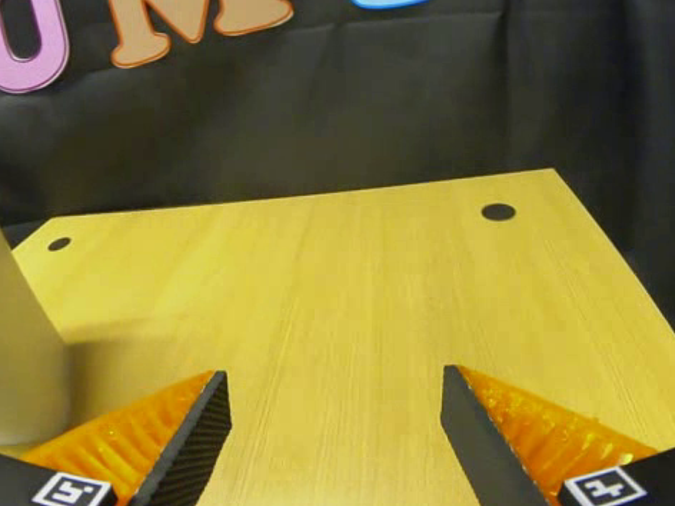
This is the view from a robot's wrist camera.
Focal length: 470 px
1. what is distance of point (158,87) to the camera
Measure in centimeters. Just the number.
82.0
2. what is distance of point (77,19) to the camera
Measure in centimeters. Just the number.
71.8
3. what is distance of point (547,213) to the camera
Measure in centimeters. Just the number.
68.7
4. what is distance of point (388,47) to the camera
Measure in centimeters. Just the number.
78.7
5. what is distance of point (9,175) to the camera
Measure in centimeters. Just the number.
91.1
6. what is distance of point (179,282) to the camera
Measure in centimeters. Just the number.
69.2
